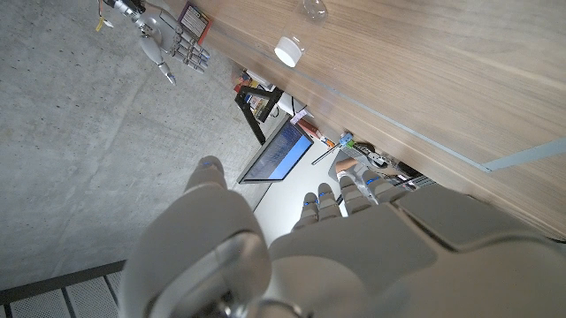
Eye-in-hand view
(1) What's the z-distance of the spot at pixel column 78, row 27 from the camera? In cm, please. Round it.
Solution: It's 74 centimeters away.
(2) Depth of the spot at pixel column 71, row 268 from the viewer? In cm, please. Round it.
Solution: The depth is 121 centimeters.
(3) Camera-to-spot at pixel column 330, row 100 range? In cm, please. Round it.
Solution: The depth is 59 centimeters.
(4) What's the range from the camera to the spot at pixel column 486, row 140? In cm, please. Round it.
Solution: The depth is 30 centimeters.
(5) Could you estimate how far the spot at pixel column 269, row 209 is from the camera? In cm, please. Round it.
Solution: The depth is 280 centimeters.
